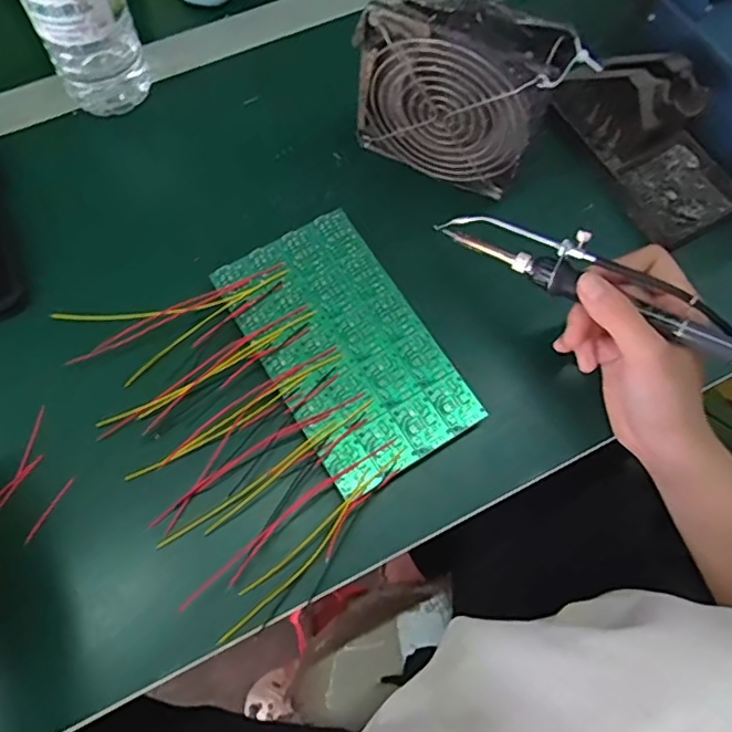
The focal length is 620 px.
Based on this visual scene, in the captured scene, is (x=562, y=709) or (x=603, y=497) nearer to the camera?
(x=562, y=709)

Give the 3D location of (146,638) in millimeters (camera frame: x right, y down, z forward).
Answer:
(-124, 153, 351)

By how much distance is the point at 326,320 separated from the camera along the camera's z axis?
40.5 cm

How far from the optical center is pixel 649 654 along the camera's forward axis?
0.277 m

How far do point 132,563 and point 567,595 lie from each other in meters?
0.397

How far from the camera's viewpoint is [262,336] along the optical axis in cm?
39.8

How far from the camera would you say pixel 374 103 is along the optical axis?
0.423 m

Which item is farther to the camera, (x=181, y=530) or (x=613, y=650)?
(x=181, y=530)

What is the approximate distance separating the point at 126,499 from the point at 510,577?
14.83 inches

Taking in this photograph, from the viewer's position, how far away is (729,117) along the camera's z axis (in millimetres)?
434

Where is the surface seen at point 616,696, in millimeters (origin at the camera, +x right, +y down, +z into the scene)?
(102, 135, 262)

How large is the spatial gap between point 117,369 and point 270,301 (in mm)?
109

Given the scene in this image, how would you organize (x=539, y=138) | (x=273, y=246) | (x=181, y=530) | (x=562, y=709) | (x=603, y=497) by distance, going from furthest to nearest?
(x=603, y=497) → (x=539, y=138) → (x=273, y=246) → (x=181, y=530) → (x=562, y=709)

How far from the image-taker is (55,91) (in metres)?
0.465

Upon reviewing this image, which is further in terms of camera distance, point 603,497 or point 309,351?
point 603,497

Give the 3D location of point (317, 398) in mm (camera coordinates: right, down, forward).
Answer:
(-30, 20, 388)

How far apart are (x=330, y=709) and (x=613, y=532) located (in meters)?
0.305

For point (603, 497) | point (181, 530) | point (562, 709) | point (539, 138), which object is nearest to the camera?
point (562, 709)

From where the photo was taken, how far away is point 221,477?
0.375 m

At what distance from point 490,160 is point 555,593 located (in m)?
0.393

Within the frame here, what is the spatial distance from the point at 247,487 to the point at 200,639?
0.284ft

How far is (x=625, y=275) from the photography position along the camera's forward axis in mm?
352

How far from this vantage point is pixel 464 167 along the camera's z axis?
0.439 meters
